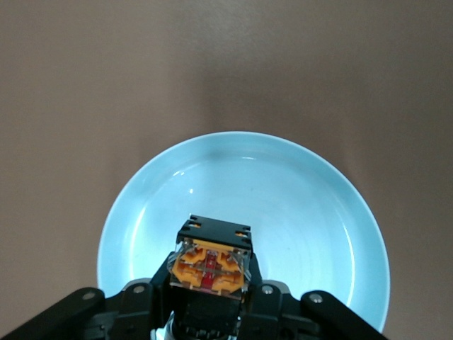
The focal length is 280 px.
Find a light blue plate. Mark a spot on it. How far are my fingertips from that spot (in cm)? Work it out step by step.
Where the fingertips would meet: at (211, 276), depth ≈ 16.4 cm
Light blue plate: at (316, 234), depth ≈ 18.5 cm
Ahead = object depth - fingertip depth = 18.5 - 16.4 = 2.1 cm
Right of the fingertips ≈ 7.0 cm
Down from the fingertips ≈ -2.1 cm
Straight-line distance = sqrt(ahead^2 + right^2 + down^2) = sqrt(2.1^2 + 7.0^2 + (-2.1)^2) = 7.6 cm
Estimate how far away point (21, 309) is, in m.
0.216
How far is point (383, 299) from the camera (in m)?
0.165
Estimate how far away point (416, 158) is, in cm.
18.3
